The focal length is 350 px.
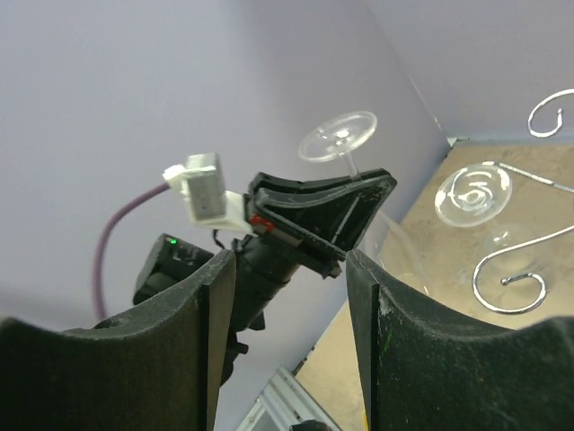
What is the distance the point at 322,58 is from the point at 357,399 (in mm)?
693

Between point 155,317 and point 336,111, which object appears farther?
point 336,111

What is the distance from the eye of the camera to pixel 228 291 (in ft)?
0.433

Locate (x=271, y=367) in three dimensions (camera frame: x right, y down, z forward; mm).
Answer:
(-36, 356, 822)

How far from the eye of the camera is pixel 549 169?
0.682 metres

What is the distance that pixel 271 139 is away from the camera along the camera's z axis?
737mm

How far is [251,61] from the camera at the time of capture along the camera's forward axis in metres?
0.692

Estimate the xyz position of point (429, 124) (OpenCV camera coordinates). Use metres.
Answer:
(0.380, -0.241, 0.930)

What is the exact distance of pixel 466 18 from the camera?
658 millimetres

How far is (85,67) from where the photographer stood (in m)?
0.573

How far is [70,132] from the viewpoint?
0.577m

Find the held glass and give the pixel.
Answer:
(338, 136)

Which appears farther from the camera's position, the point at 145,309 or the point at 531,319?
the point at 531,319

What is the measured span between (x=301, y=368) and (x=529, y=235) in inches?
21.22

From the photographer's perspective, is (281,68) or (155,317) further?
(281,68)

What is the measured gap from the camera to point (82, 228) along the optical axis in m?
0.606

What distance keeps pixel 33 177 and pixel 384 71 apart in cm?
74.6

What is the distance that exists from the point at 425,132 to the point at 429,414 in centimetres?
96.0
